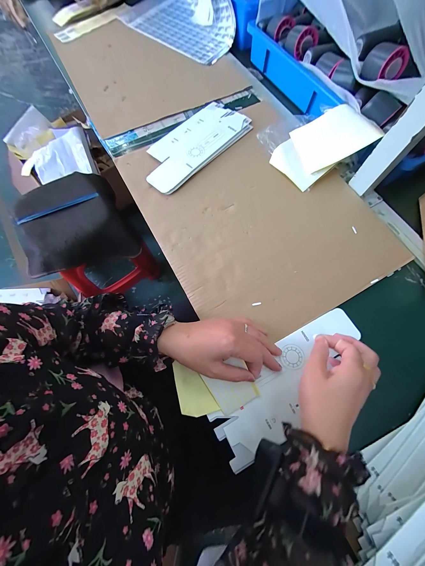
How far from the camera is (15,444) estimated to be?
6.09 inches

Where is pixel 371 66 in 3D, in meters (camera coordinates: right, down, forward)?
(0.309, -0.422, 0.431)

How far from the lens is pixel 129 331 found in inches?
12.66

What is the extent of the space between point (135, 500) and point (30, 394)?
0.140m

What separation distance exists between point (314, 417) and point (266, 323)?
15.8 centimetres

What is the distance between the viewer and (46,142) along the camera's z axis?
1.049 meters

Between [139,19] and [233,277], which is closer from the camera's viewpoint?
[233,277]

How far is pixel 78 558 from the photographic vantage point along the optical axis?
161mm

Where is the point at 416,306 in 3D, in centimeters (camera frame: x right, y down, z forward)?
(36.6, 4.2, 39.6)

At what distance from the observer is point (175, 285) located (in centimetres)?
111.1

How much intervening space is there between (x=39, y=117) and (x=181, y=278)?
1.370m

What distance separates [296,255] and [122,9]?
3.263 feet

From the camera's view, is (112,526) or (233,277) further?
(233,277)

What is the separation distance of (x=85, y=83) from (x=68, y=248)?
1.463 ft

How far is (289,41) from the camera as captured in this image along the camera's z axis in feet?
1.699

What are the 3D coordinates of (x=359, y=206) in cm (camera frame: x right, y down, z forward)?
(30.4, -15.8, 45.9)

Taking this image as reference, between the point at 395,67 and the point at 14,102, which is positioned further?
the point at 14,102

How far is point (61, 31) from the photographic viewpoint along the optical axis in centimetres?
66.4

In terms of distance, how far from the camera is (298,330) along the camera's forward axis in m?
0.372

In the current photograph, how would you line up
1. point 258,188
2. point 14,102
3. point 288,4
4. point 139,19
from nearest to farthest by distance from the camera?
point 258,188 < point 288,4 < point 139,19 < point 14,102

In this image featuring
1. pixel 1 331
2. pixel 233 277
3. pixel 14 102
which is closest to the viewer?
pixel 1 331

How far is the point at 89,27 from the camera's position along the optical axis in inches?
27.25

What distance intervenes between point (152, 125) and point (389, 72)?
48.9cm
